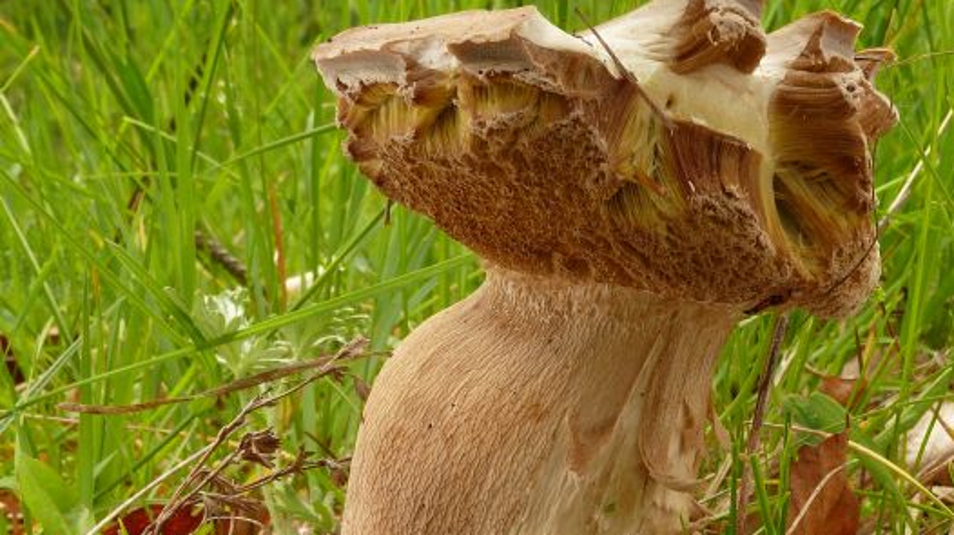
[request] Camera-to-mushroom @ 575,340 range? Write numbers in words.
[reply] thirteen inches
[request] Does the mushroom stem lie beyond 30 inches of the camera? Write 1 for yes and 0 for no.
[reply] 0
[request] How far into the scene is the mushroom cap @ 630,142, counting from the camera? Write numbers in words.
[reply] twelve inches
[request] How far is the mushroom cap @ 630,142 to the mushroom @ 575,340? Write numbers in words.
[reply] two inches
[request] Work out how far point 581,466 is from the camera's viewpoint. Write numbers in words.
[reply] thirteen inches
